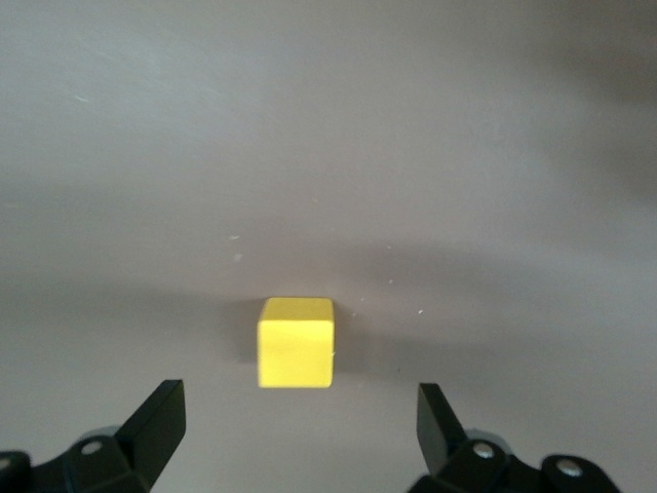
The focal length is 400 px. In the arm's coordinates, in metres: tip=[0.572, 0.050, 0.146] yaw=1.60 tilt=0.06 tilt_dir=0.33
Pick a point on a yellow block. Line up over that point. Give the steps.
Yellow block: at (295, 326)
Where the gripper would land: (311, 294)
Error right in the image ≈ -0.010 m
Error up in the image ≈ -0.009 m
Image right, in the arm's axes = (cos(yaw), sin(yaw)) = (cos(1.60), sin(1.60)) = (-0.029, 1.000)
Image up, in the arm's axes = (-sin(yaw), cos(yaw)) = (-1.000, -0.029)
Move = error right × image right + error up × image up = -0.010 × (-0.029, 1.000) + (-0.009) × (-1.000, -0.029) = (0.009, -0.010) m
Goal = tip + move = (0.572, 0.050) + (0.009, -0.010) = (0.581, 0.040) m
Length of the move = √(0.009² + (-0.010)²) = 0.013 m
Lined up before moving (within 0.02 m)? 0.013 < 0.02, so yes
